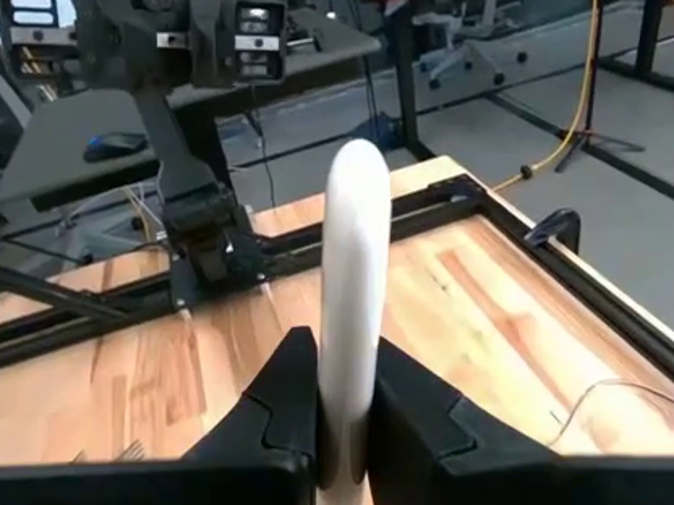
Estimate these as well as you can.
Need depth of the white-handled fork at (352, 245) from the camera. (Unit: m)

0.069 metres

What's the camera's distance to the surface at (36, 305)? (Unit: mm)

702 millimetres

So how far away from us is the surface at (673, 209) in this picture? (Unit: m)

2.086 metres

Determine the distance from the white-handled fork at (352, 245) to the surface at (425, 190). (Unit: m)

0.721 metres

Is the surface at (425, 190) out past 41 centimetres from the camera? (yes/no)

yes

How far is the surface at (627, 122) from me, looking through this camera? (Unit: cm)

270.8 centimetres

